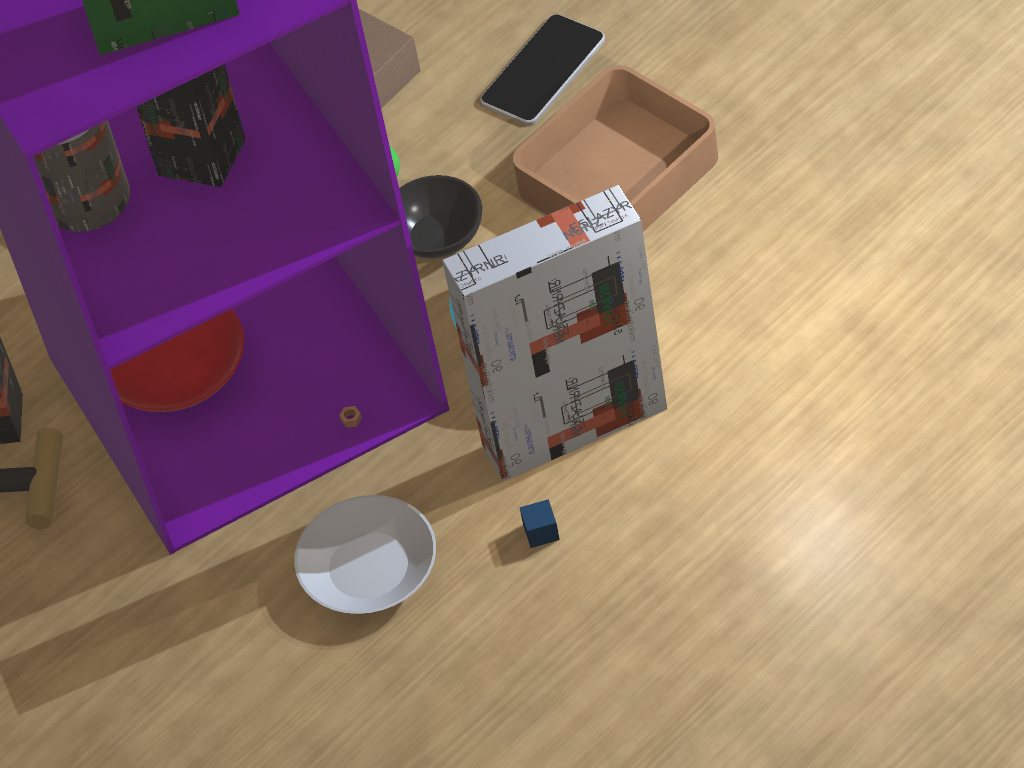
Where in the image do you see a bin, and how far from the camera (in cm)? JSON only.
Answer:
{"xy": [618, 147], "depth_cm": 351.3}

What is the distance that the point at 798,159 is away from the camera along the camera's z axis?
3475 millimetres

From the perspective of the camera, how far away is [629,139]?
351.8 centimetres

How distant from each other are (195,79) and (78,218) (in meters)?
0.19

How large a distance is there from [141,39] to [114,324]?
1.075ft

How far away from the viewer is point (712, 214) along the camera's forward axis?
11.293ft

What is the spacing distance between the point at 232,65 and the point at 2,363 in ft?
1.30

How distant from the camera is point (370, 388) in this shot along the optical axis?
3.35 meters

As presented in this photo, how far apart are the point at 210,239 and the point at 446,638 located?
0.45 m

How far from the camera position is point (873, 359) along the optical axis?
329.8 cm

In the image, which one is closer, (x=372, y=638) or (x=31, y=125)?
(x=31, y=125)

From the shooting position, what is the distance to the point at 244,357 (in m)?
3.39

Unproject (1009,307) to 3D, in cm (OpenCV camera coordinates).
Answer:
(51.3, -7.9, 331.7)

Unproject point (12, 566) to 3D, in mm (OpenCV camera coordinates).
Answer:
(-508, 186, 3270)

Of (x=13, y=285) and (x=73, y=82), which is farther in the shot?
(x=13, y=285)

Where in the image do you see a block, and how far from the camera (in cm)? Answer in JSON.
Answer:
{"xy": [539, 523], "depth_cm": 318.6}

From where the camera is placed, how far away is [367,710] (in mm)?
3113

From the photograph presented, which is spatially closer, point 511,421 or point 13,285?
point 511,421

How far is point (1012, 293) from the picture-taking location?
3.33 metres
